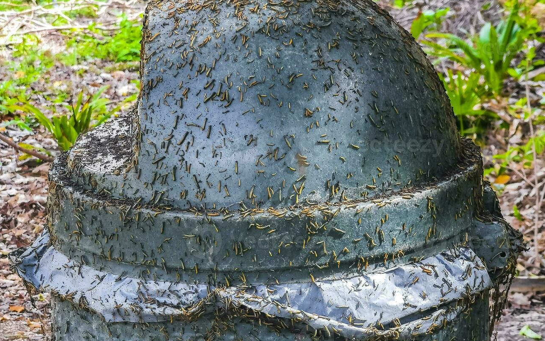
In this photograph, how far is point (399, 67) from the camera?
1.81 meters

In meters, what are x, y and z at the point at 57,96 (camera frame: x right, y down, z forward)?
(-2.04, -0.70, 5.93)

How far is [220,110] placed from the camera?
165 cm

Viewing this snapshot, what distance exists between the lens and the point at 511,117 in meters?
5.06

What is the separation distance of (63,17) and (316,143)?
5867 millimetres

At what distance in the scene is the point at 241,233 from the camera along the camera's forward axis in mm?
1602

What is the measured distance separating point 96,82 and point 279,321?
5.08m

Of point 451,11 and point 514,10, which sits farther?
point 451,11

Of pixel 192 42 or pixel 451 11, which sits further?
pixel 451 11

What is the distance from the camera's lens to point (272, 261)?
63.8 inches

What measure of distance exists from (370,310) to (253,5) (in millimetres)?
892

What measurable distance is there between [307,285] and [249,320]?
17 cm

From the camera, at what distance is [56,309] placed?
6.20 ft

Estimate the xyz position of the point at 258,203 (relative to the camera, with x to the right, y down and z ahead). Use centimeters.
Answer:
(-4, 8, 162)

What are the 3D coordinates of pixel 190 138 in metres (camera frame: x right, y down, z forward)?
(-0.21, -0.08, 1.64)

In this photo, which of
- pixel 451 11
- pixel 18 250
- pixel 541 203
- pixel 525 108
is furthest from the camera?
pixel 451 11

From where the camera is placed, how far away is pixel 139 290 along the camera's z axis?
5.43ft

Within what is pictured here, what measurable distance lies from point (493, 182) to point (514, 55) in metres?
1.35

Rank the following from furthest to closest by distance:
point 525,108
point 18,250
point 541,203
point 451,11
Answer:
1. point 451,11
2. point 525,108
3. point 541,203
4. point 18,250

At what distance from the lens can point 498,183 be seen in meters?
4.54

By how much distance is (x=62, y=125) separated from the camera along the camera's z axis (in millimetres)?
4627

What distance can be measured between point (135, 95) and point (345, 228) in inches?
174

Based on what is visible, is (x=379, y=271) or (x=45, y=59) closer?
(x=379, y=271)
